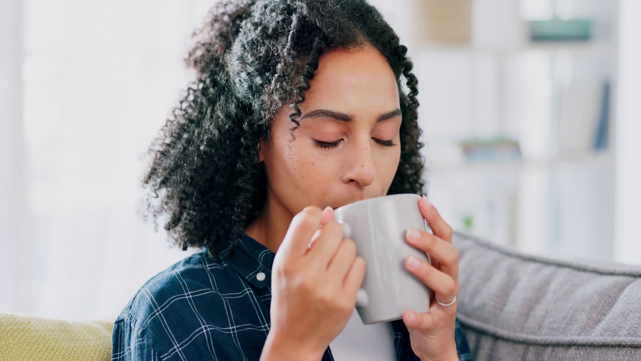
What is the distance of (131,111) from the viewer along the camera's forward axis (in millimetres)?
2299

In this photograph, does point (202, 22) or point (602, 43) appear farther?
point (602, 43)

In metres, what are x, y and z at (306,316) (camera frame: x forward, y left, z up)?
(0.69, 0.02, -0.16)

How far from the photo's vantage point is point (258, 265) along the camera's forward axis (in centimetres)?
98

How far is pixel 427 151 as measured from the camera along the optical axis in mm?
1429

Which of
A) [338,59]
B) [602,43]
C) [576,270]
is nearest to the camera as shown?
[338,59]

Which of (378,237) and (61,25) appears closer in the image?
(378,237)

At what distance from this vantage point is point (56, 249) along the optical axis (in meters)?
2.29

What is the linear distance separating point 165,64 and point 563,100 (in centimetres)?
182

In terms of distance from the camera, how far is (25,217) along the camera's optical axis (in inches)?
87.6

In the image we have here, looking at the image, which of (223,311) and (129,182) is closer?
(223,311)

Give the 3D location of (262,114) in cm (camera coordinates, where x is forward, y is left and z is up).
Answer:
(93, 9, 10)

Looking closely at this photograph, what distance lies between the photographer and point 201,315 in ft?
2.86

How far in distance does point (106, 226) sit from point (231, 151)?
1.51m

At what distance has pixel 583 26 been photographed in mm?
2701

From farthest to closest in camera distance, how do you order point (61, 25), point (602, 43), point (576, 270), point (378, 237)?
point (602, 43), point (61, 25), point (576, 270), point (378, 237)

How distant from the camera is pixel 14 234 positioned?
7.18ft

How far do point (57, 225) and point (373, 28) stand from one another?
1.77m

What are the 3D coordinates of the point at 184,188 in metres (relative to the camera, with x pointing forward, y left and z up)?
(1.01, 0.23, -0.01)

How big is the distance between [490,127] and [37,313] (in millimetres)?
2193

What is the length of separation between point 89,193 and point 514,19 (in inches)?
78.6

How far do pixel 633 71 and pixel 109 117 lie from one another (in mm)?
2136

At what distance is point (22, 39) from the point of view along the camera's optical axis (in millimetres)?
2166
